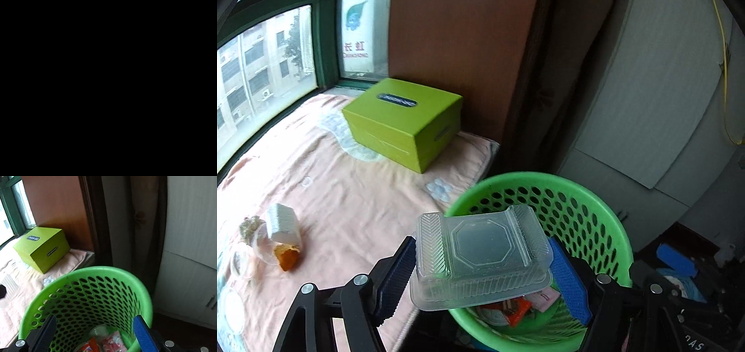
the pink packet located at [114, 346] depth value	34.4 cm.
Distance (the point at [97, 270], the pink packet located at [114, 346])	24.0 cm.
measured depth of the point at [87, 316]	38.7 cm.
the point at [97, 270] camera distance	32.0 cm.
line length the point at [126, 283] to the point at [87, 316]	19.4 cm.
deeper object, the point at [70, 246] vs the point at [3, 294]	The point at [70, 246].
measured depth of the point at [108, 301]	35.6 cm.
